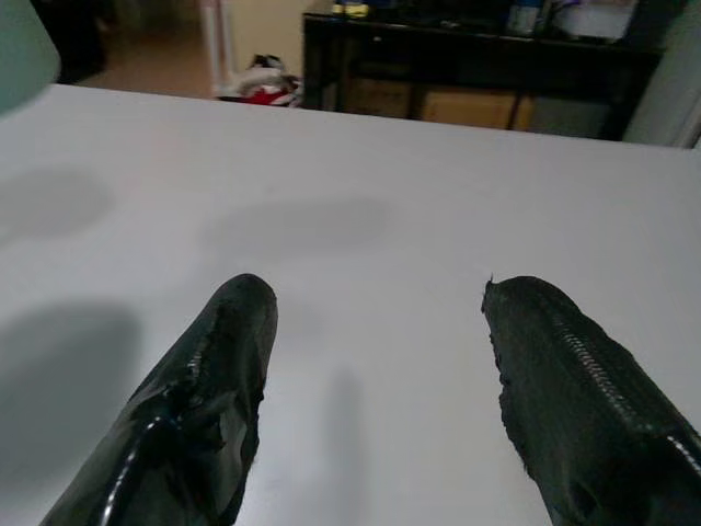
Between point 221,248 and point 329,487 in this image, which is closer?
point 329,487

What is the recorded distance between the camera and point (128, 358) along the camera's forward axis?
0.236 metres

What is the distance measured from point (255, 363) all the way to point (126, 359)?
18.7 centimetres

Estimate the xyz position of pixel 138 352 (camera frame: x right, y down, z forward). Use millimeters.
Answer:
(-114, 52, 240)

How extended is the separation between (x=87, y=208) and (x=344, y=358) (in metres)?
0.252

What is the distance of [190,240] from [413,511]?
0.779 ft

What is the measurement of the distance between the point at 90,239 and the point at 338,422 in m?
0.231

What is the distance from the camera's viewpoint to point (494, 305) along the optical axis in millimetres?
97

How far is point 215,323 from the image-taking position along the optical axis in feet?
0.245

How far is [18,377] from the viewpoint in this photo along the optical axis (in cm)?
22.3

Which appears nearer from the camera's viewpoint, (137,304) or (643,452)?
(643,452)

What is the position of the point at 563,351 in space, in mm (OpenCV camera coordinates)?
(33, 15, 69)

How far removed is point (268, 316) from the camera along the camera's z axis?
93mm

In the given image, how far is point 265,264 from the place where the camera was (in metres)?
0.311

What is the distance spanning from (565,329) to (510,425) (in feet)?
0.093

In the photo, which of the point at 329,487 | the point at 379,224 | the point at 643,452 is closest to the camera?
the point at 643,452

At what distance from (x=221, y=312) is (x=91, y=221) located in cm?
31.5

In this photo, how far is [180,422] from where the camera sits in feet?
0.197

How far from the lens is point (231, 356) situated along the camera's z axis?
0.238ft

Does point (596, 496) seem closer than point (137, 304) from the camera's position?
Yes

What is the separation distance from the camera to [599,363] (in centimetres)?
6.5

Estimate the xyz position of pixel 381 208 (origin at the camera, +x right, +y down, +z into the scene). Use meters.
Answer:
(0.027, -0.041, 0.385)

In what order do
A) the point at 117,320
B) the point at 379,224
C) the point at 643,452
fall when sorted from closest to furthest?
the point at 643,452 < the point at 117,320 < the point at 379,224
